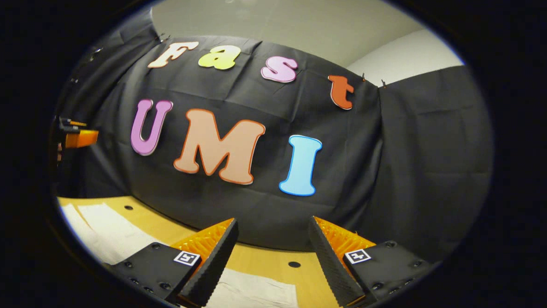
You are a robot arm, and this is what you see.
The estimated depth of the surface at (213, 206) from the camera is 596 millimeters.
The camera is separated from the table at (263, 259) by 491 millimeters.
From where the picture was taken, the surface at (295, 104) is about 681 millimeters away.
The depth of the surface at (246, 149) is 615 millimeters.
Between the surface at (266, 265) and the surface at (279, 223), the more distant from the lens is the surface at (279, 223).
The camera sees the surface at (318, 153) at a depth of 682 millimeters.
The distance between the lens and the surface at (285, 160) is 647 millimeters.
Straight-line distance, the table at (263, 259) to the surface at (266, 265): 50 millimeters.
